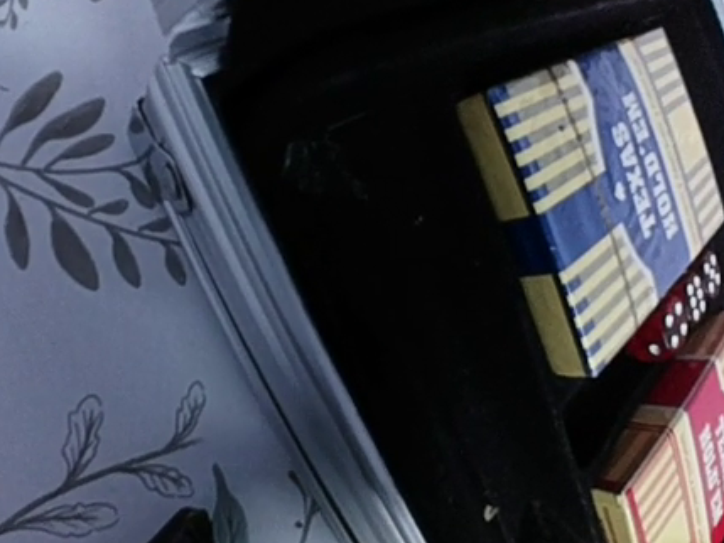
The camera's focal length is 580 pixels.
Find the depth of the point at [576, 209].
Approx. 114 mm.
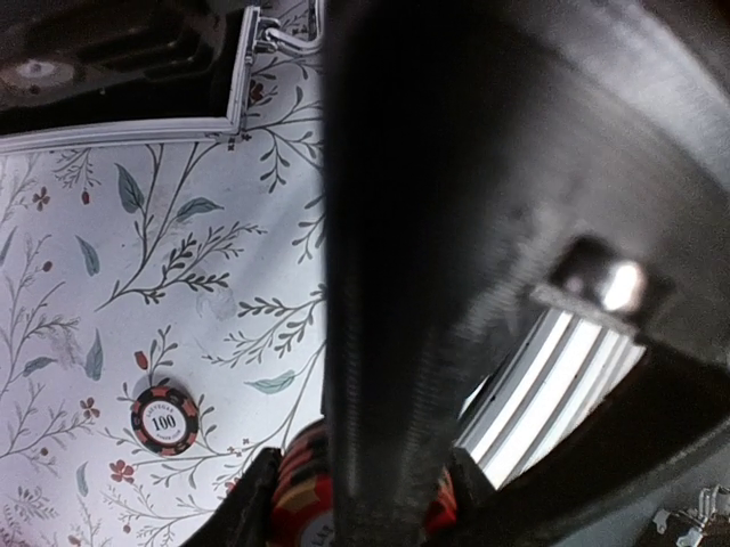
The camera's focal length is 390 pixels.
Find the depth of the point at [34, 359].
Approx. 183 mm.
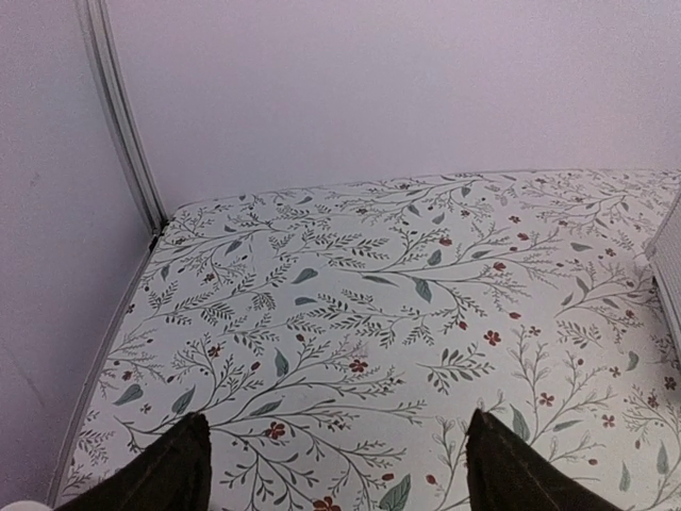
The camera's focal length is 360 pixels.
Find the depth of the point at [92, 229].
Approx. 405 mm.
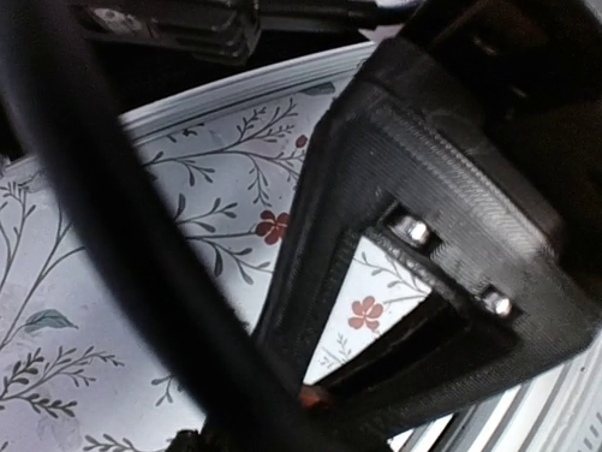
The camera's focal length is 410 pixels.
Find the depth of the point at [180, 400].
Approx. 169 mm.
